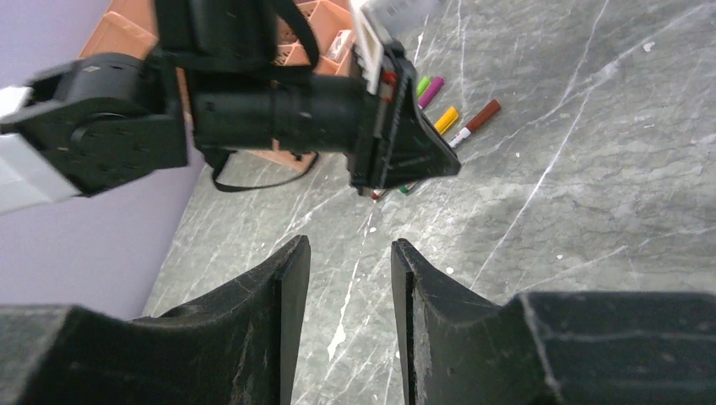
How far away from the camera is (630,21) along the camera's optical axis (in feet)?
1.115

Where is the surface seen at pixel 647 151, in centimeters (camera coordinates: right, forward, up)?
(22.7, 29.1, 4.0)

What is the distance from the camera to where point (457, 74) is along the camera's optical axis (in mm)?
447

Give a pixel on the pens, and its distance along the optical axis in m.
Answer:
(453, 116), 0.417 m

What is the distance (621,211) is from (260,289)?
0.987 feet

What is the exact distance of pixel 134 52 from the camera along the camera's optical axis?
2.014 feet

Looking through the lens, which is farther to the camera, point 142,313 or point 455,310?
point 142,313

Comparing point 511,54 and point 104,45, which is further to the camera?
point 104,45

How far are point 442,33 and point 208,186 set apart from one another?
530 millimetres

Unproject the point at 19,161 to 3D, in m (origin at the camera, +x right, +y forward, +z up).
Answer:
(-0.187, 0.196, 0.021)

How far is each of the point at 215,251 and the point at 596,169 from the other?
56.9 cm

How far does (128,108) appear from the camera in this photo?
0.203m

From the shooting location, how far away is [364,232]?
0.442 meters

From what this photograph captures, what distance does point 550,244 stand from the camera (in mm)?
308

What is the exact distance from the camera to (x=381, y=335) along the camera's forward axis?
1.227 feet

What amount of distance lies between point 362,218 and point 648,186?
0.926 ft

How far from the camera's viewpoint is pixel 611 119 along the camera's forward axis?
1.040 feet

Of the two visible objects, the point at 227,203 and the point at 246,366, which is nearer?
the point at 246,366
